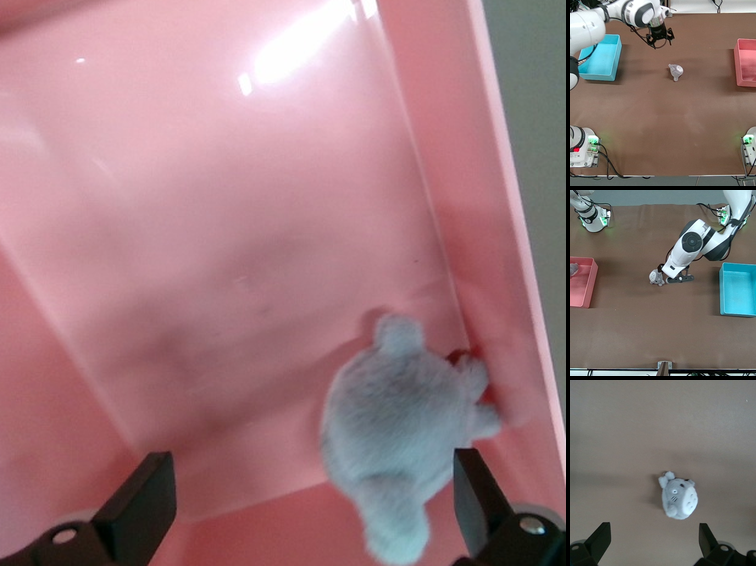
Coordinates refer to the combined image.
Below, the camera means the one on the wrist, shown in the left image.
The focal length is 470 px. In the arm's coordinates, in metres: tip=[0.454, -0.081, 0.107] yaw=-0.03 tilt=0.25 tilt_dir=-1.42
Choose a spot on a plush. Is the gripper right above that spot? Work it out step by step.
Plush: pixel (403, 435)
Where the gripper would land: (315, 320)
Error right in the picture ~ 0.041 m
Error up in the picture ~ -0.029 m
Picture right, in the arm's axes = (cos(yaw), sin(yaw)) = (cos(-0.03), sin(-0.03)) = (1.000, -0.030)
Picture up, in the arm's axes = (-sin(yaw), cos(yaw)) = (0.030, 1.000)
Move = error right * picture right + error up * picture up = 0.041 * (1.000, -0.030) + (-0.029) * (0.030, 1.000) = (0.040, -0.030) m
New position = tip + move = (0.454, -0.081) + (0.040, -0.030) = (0.494, -0.111) m
Distance to move = sqrt(0.040**2 + (-0.030)**2) = 0.050 m
Lined up (within 0.02 m)? 0.050 >= 0.02, so no
